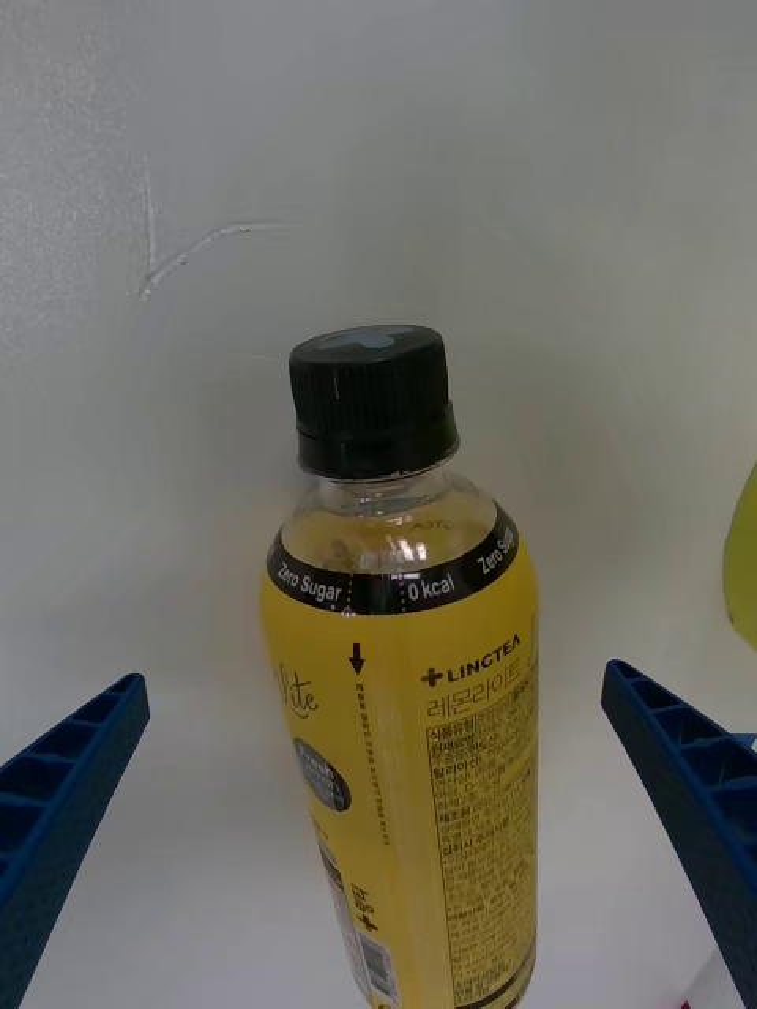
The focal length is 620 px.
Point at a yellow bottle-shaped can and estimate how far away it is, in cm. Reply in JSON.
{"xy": [404, 710], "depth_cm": 11.9}
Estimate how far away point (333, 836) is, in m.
0.149
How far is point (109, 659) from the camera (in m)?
0.165
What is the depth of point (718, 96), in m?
0.151
